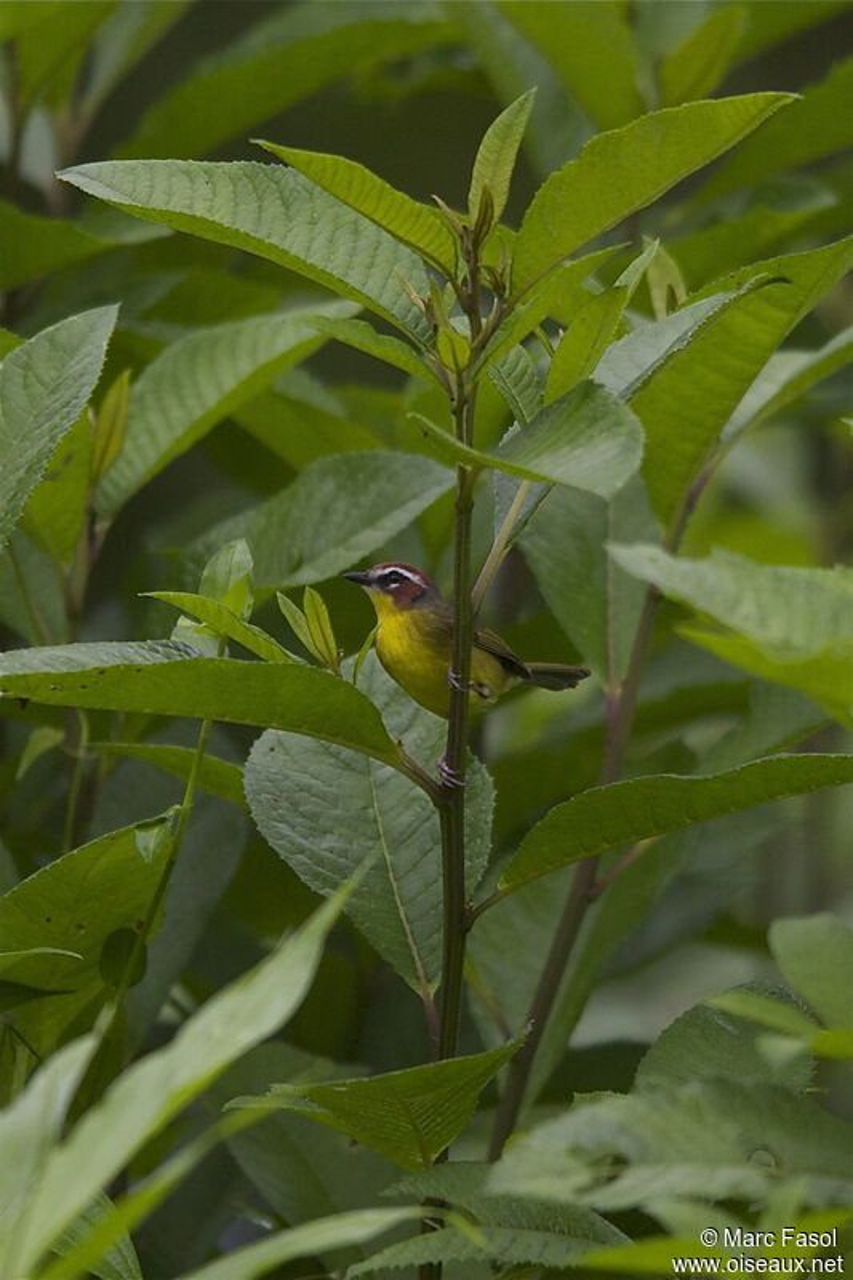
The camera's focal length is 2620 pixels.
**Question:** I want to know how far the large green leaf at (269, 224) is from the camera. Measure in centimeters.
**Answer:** 102.9

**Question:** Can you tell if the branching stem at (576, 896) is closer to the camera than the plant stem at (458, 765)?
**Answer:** No.

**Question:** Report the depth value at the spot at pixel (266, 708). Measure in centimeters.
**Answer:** 100.0

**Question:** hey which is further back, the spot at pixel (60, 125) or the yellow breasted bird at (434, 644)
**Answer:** spot at pixel (60, 125)

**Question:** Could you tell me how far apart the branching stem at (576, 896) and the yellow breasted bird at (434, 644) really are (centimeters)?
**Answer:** 21.9

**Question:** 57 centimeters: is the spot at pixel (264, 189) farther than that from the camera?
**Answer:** Yes.

